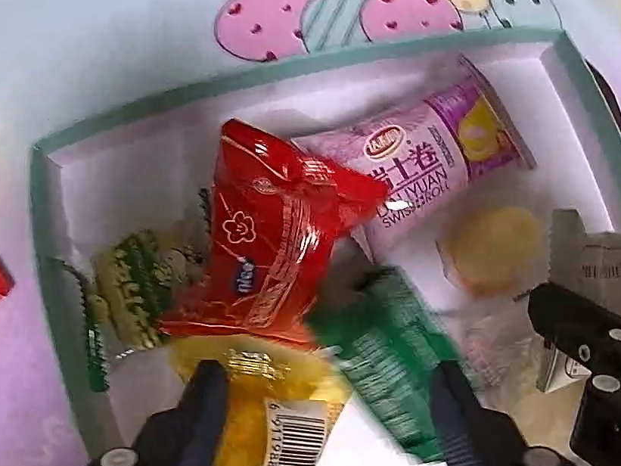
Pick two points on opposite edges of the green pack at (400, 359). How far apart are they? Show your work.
Real size ~ 4.2 cm
Edges: (354, 393), (442, 330)
Size in pixels = sqrt((442 - 354)**2 + (393 - 330)**2) = 108 px
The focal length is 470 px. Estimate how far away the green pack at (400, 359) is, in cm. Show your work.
Depth = focal length * real size / size in pixels = 470 * 4.2 / 108 = 18.3 cm
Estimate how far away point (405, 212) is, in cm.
18.6
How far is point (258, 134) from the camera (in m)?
0.15
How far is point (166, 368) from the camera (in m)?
0.19
